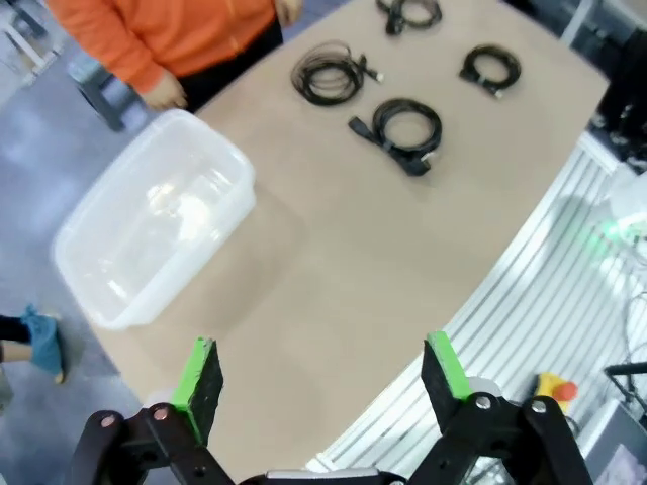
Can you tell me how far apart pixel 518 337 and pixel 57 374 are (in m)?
1.92

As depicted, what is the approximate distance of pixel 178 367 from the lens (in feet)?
1.78

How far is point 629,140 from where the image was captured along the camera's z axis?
1.39 metres

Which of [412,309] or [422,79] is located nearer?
[412,309]

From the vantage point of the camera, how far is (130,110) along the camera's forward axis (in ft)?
6.08

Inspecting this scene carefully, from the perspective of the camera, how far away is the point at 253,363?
0.54m

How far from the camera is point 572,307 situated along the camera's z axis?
64.9cm

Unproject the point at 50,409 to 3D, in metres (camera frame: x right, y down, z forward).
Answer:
(-1.403, 0.827, 1.390)

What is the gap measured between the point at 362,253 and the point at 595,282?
1.837ft

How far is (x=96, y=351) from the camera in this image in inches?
57.48

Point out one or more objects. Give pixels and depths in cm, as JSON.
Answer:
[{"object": "coils", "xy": [404, 127], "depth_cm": 62.7}]

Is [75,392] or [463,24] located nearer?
[463,24]

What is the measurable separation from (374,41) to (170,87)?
0.44 meters

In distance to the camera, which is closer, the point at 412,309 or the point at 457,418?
the point at 457,418

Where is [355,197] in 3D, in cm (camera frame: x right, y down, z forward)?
(5.5, -8.6, 59.7)

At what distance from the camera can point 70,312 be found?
60.34 inches

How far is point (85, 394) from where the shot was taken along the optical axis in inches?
55.21

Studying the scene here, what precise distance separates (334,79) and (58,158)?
206.1cm
